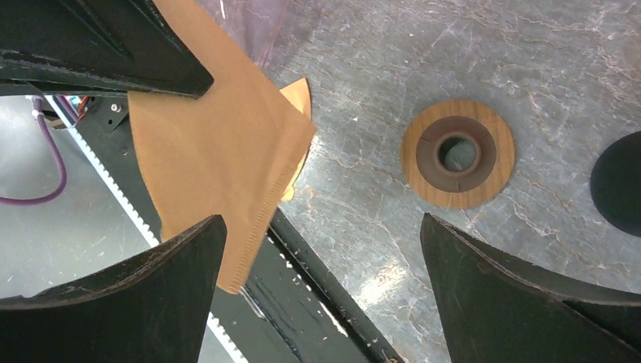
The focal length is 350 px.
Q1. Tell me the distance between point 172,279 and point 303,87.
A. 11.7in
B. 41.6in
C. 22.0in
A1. A

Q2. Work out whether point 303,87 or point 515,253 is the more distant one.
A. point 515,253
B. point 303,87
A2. B

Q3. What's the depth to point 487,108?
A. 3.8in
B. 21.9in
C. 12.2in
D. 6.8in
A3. C

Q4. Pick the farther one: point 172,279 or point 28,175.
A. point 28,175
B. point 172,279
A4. A

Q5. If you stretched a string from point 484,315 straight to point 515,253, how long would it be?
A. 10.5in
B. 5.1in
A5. A

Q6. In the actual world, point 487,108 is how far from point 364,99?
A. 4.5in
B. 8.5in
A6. A

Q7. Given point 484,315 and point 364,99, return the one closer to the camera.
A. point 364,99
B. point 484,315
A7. B

